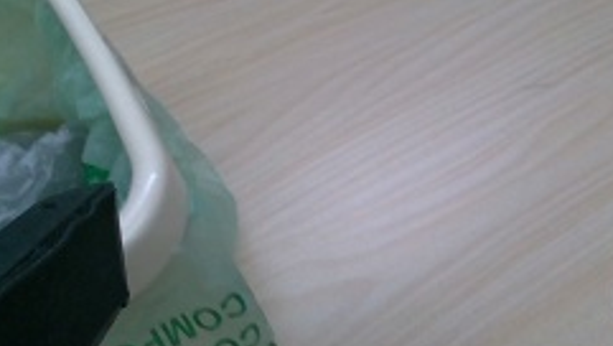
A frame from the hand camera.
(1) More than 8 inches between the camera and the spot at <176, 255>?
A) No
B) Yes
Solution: A)
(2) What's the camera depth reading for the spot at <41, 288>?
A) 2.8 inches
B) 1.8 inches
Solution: A)
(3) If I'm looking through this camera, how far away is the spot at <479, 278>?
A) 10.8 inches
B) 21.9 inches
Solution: A)
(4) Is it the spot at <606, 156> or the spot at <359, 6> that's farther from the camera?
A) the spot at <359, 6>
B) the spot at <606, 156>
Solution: A)
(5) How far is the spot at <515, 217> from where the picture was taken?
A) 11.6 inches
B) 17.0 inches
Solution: A)
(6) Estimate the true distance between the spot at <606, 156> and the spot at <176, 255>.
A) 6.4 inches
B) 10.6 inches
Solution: B)
